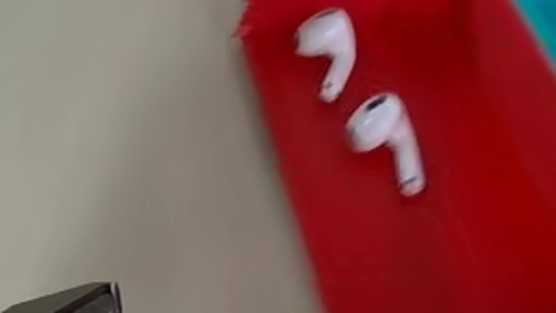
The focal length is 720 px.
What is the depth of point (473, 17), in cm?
26.5
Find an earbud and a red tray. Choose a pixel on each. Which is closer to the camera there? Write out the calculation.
Earbud: at (327, 33), depth ≈ 24.9 cm
Red tray: at (427, 273), depth ≈ 21.6 cm
Depths: 21.6 < 24.9
Closer to the camera: red tray
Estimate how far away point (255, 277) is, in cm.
21.8
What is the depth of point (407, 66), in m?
0.268
